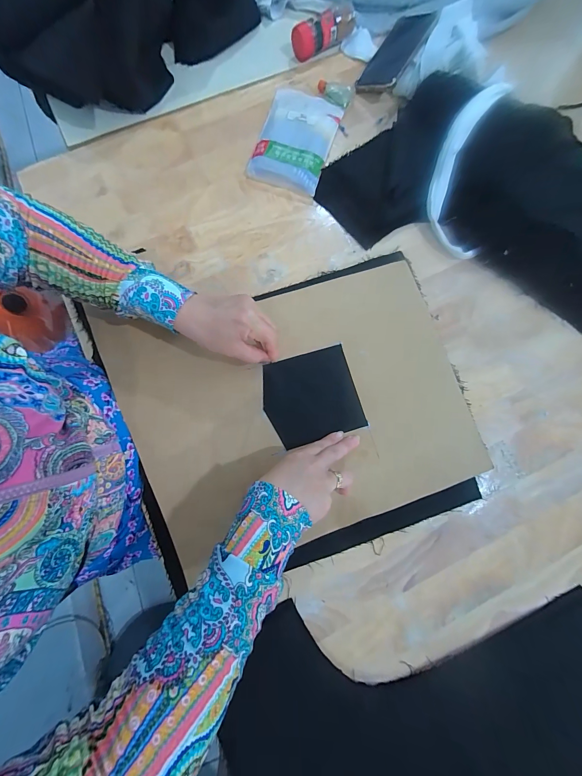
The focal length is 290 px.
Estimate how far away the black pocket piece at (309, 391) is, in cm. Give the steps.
Edge pixels: (264, 411), (354, 384)
Real span ≈ 12.5 cm
Span in pixels = √((354 − 264)² + (411 − 384)²) = 94 px
Distance = focal length × real span ÷ span in pixels = 290 × 12.5 ÷ 94 = 38.6 cm
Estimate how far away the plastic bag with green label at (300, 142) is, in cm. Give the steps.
Edge pixels: (312, 95), (278, 186)
Real span ≈ 15.7 cm
Span in pixels = √((312 − 278)² + (186 − 95)²) = 97 px
Distance = focal length × real span ÷ span in pixels = 290 × 15.7 ÷ 97 = 46.9 cm
